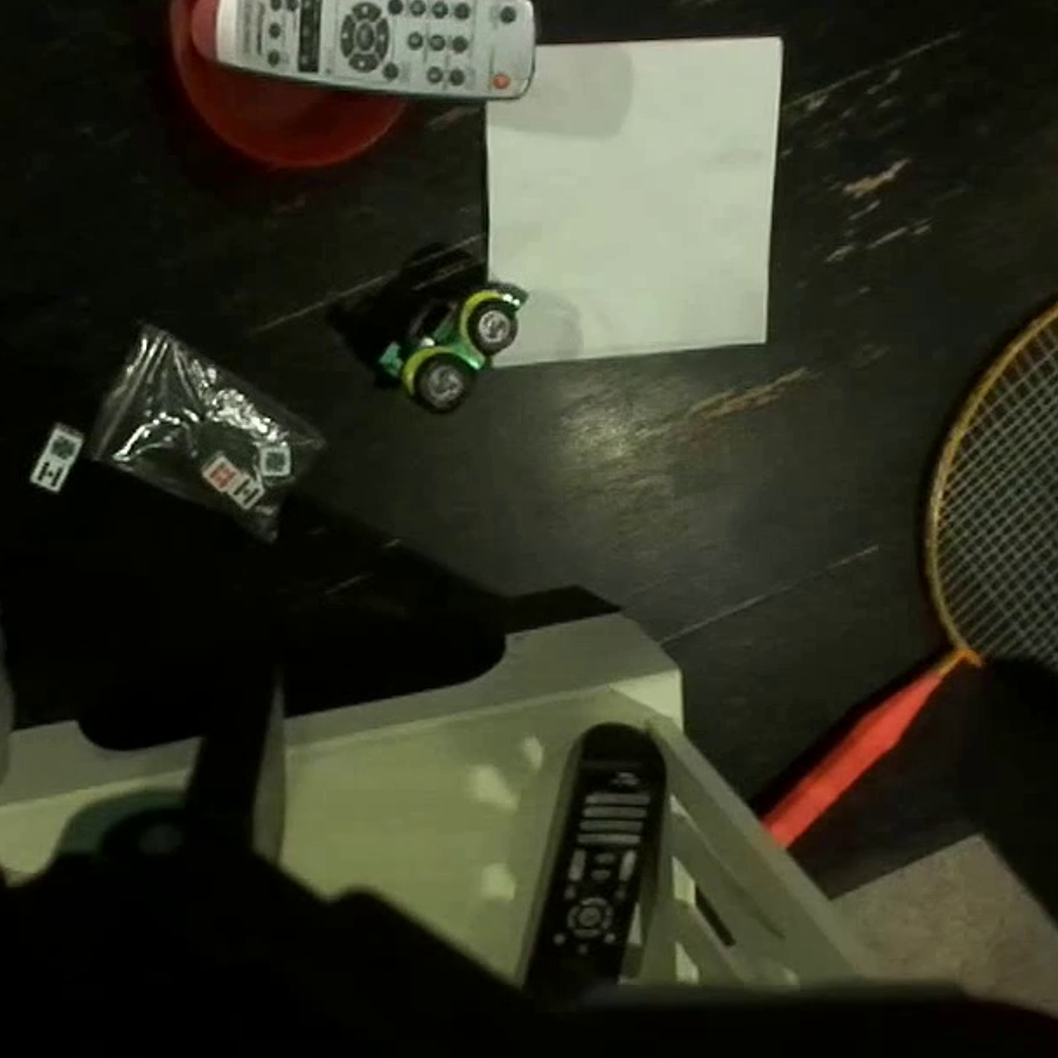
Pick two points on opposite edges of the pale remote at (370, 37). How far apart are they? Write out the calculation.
Actual size ≈ 16.6 cm
Edge pixels: (193, 20), (535, 53)
Size in the image = √((535 − 193)² + (53 − 20)²) = 344 px
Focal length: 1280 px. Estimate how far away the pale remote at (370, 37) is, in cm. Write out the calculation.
Depth = focal length × actual size / size in the image = 1280 × 16.6 / 344 = 61.8 cm
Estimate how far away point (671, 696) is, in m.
0.721
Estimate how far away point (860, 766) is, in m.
0.867
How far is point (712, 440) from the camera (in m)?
0.773
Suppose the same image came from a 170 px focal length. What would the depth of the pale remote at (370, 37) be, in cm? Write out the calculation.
Depth = focal length × actual size / size in the image = 170 × 16.6 / 344 = 8.2 cm
